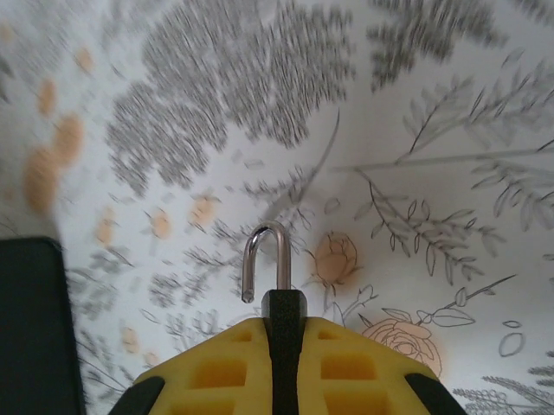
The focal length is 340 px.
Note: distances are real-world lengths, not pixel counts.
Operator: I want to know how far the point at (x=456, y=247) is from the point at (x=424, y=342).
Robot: About 0.034 metres
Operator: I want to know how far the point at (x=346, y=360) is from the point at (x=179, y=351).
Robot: About 0.122 metres
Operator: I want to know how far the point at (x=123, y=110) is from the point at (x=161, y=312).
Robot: About 0.111 metres
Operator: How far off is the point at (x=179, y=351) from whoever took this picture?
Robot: About 0.167 metres
